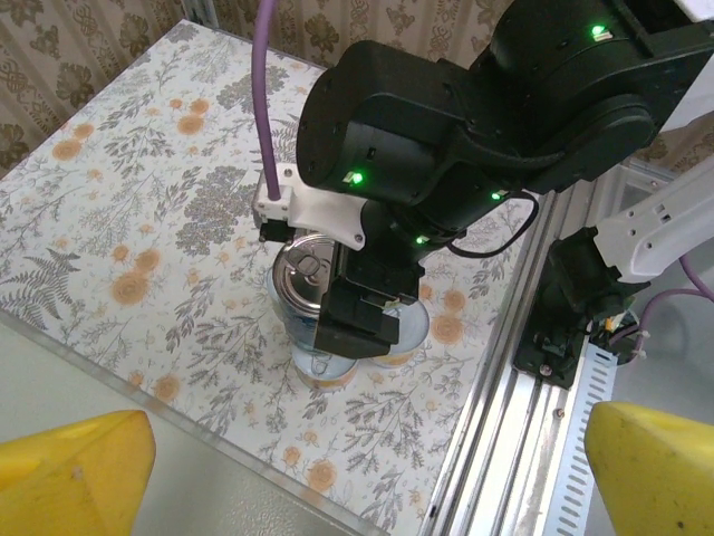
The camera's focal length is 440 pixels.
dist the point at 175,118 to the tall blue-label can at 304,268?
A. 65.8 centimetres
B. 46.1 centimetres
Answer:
B
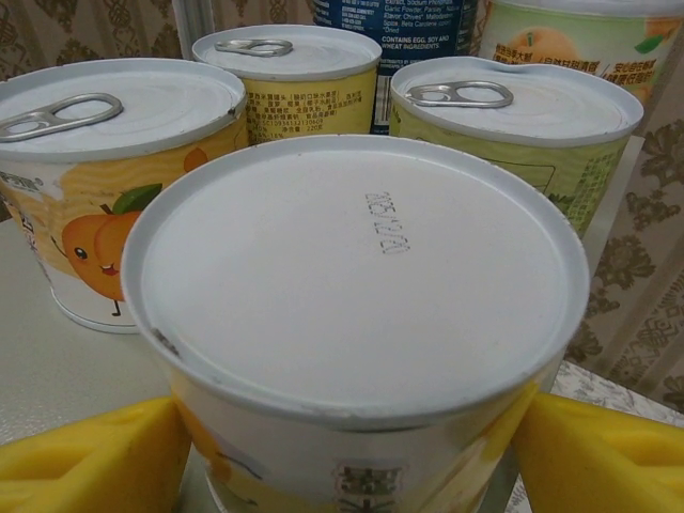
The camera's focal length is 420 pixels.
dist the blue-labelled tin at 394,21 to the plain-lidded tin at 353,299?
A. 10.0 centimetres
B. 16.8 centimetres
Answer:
B
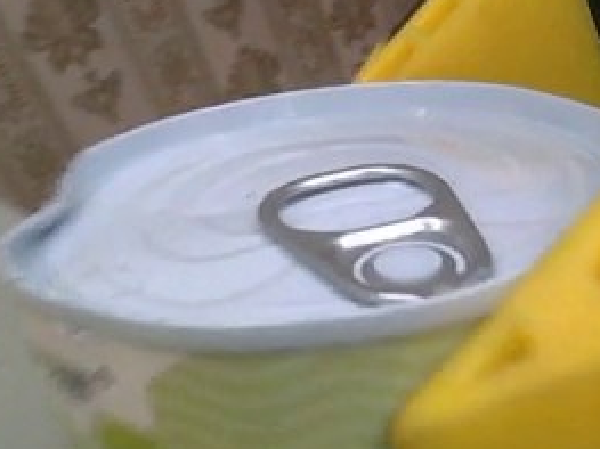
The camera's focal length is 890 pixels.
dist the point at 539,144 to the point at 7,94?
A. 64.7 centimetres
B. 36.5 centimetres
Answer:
A
